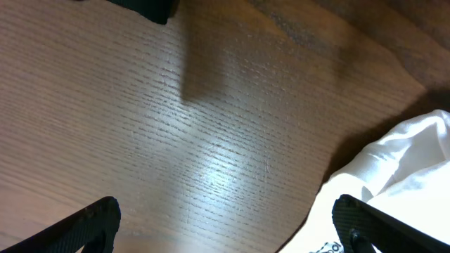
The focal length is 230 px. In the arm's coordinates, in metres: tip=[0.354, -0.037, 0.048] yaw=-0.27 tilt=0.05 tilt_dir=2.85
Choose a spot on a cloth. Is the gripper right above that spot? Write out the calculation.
Cloth: at (396, 176)
Spot straight below the gripper: (229, 138)
Gap right in the image ≈ 0.113 m
Gap up in the image ≈ -0.024 m
Image right, in the arm's axes = (cos(yaw), sin(yaw)) = (cos(-0.27), sin(-0.27)) = (0.964, -0.267)
Image up, in the arm's axes = (-sin(yaw), cos(yaw)) = (0.267, 0.964)
Move = gap right × image right + gap up × image up = 0.113 × (0.964, -0.267) + (-0.024) × (0.267, 0.964) = (0.103, -0.053) m
Target = tip + move = (0.354, -0.037) + (0.103, -0.053) = (0.457, -0.090) m
Length of the move = √(0.103² + (-0.053)²) = 0.116 m
Lined up (within 0.02 m)? 0.116 ≥ 0.02, so no
